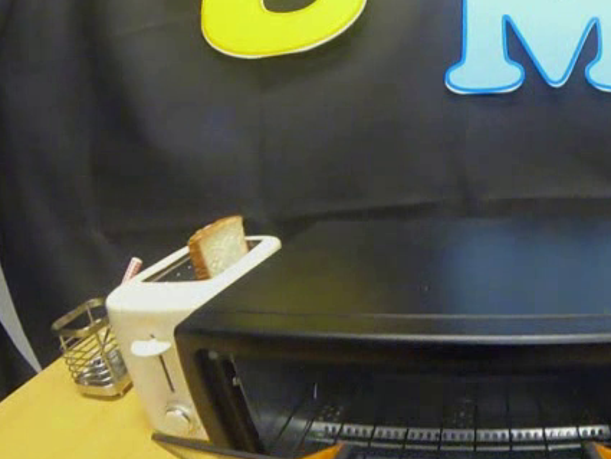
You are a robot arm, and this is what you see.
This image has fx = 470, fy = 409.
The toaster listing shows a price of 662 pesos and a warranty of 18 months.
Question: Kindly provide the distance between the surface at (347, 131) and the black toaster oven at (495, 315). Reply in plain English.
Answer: Just about 52.6cm.

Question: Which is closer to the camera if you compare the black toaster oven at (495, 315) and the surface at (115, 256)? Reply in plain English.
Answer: The black toaster oven at (495, 315) is closest.

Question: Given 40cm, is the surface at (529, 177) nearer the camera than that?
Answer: nope

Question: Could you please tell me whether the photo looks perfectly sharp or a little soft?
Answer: The photo looks a little soft, with fine details slightly blurred.

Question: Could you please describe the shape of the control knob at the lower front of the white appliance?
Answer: The knob is round.

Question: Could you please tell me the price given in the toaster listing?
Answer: 662 pesos

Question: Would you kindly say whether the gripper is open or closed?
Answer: The gripper appears to be open, though only small parts of it may be showing at the bottom edge.

